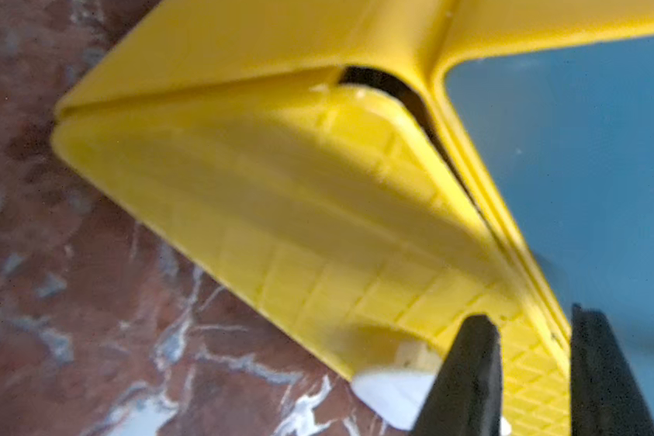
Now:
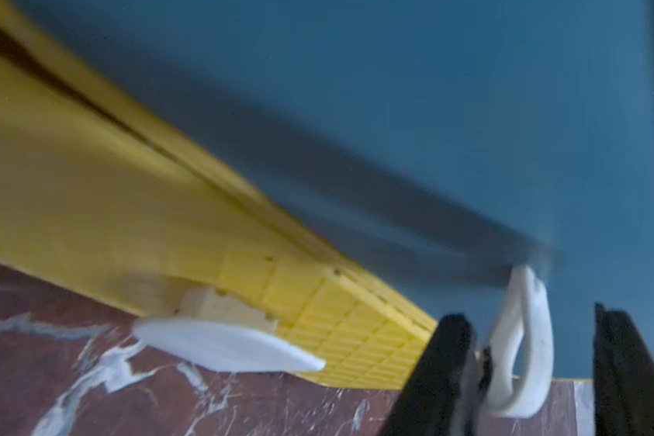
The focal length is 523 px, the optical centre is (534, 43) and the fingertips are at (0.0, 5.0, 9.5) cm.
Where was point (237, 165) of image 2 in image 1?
[528, 230]
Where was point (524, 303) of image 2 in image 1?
out of view
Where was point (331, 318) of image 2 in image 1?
[514, 383]
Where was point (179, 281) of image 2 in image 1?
[400, 334]
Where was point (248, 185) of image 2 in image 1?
[527, 248]
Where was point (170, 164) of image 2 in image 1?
[481, 225]
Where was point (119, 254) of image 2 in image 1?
[366, 303]
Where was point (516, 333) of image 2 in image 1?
out of view
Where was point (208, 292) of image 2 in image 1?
[421, 346]
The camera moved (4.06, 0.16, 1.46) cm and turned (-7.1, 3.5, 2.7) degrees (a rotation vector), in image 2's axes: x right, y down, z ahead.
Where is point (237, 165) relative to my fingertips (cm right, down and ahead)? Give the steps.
Same point in image 1: (528, 230)
Lens distortion: small
With the camera's turn undone = (528, 230) rotated by (7.1, -3.5, -2.7) degrees = (504, 161)
Disparity in x = 504 - 237 = 267 px
Pixels from centre = 504 - 534 = -30 px
Depth = (focal length * move right - pixels from centre * move ahead) / disparity = (523 * 4.06 - (-30) * 1.46) / 267 = (2123.38 - (-43.8)) / 267 = 2167.18 / 267 = 8.1 cm
Right of the camera = (x - centre x) * depth / focal length = (237 - 534) * 8.1 / 523 = -4.6 cm
Down from the camera = (y - centre y) * depth / focal length = (165 - 43) * 8.1 / 523 = 1.9 cm
Offset = (right, down, depth) - fingertips = (-4.6, 1.9, 8.1) - (0.0, 5.0, 9.5) = (-4.6, -3.1, -1.4) cm
Between the fingers? no
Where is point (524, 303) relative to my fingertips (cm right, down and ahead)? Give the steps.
Same point in image 1: out of view, so can't triangulate
Depth ≈ 9.2 cm
Right of the camera ≈ -0.2 cm
Down from the camera ≈ 4.3 cm
Offset = (right, down, depth) - fingertips = (-0.2, 4.3, 9.2) - (0.0, 5.0, 9.5) = (-0.2, -0.7, -0.3) cm
Between the fingers? yes
